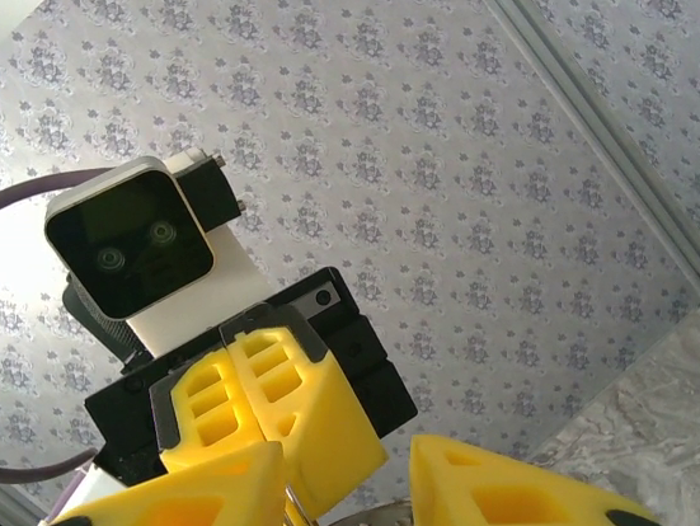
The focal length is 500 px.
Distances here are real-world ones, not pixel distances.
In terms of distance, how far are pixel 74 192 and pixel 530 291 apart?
726 mm

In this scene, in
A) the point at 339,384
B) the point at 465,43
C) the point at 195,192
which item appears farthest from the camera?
the point at 465,43

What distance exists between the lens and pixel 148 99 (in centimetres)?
67.2

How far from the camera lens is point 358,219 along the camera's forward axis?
731 millimetres

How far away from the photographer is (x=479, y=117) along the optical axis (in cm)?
73.1

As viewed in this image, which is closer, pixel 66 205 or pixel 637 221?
pixel 66 205

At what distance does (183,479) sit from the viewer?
0.241 feet

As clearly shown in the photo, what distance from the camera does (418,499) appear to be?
84mm

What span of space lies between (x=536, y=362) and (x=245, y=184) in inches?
20.97

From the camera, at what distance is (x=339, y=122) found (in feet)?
2.325

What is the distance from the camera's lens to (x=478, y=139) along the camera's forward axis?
73.5cm

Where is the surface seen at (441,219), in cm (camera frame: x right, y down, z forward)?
(13.6, -6.5, 74.6)

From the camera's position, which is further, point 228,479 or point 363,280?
point 363,280

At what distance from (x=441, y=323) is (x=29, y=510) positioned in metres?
0.689

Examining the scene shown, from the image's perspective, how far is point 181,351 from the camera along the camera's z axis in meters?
0.172

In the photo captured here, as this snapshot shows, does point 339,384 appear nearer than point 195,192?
Yes

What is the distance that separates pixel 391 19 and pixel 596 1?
0.257 meters

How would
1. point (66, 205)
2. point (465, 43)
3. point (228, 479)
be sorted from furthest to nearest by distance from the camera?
point (465, 43) → point (66, 205) → point (228, 479)

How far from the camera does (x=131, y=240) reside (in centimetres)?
16.1

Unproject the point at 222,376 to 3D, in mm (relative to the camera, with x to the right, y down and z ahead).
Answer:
(-37, 33, 143)

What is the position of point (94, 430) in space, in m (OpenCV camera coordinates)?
(-0.383, 0.251, 0.727)

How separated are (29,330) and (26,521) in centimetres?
29.3

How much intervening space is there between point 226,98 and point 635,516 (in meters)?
0.706
